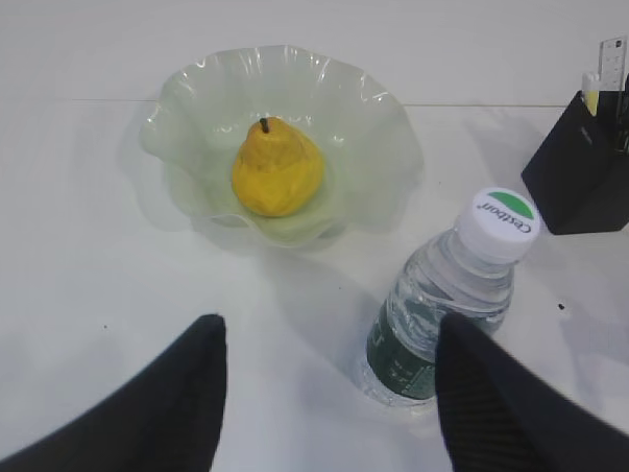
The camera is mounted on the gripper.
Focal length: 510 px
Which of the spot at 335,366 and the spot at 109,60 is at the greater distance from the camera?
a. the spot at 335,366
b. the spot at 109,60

b. the spot at 109,60

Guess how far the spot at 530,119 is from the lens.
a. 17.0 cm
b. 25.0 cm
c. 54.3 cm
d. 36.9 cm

c. 54.3 cm

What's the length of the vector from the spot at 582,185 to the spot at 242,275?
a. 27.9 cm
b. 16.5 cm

a. 27.9 cm

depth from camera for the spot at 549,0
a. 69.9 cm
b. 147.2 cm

a. 69.9 cm

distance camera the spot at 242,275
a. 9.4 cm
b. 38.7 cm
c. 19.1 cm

b. 38.7 cm

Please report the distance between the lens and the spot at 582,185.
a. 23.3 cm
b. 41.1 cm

b. 41.1 cm

